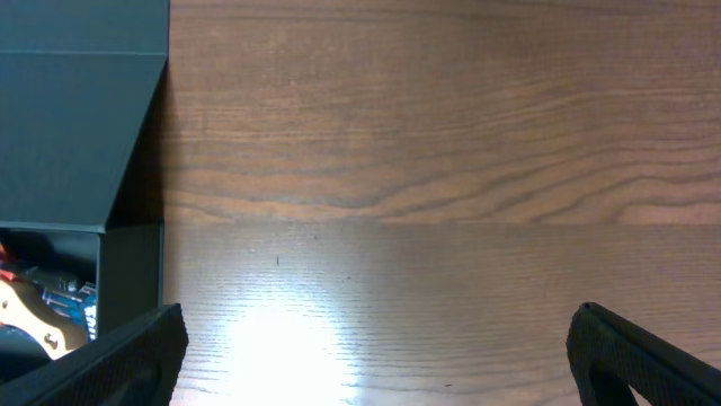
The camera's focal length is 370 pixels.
Prompt: does the gripper need to shift left to line up with the lid located at (81, 65)
Response: yes

Prompt: How far must I push the gripper forward so the fingertips line up with the lid located at (81, 65)?
Response: Still 12.0in.

Prompt: The lid located at (81, 65) - up or down from the tool axis in the wrist image?
Response: Up from the camera's view.

